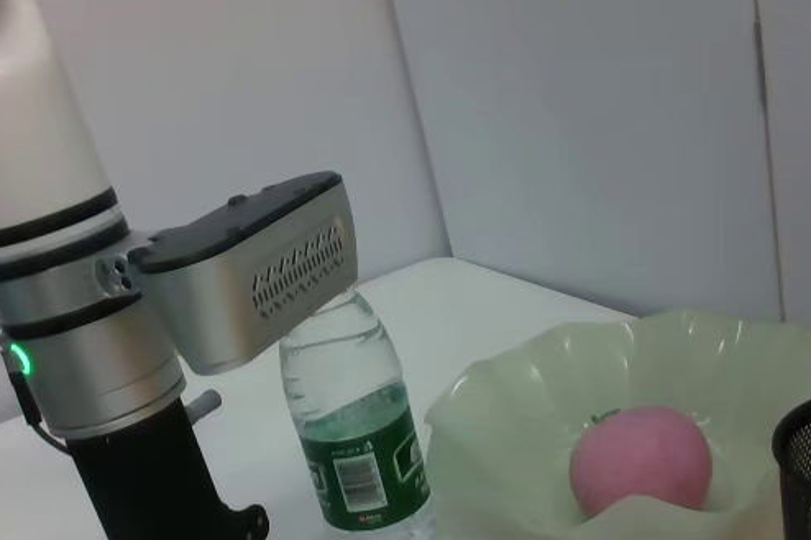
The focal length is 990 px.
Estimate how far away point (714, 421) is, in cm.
56.2
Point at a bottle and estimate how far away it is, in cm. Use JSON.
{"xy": [361, 435], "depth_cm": 48.6}
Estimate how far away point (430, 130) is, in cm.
91.7
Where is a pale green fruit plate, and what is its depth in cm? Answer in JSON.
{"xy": [514, 440], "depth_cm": 57.0}
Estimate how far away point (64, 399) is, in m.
0.369
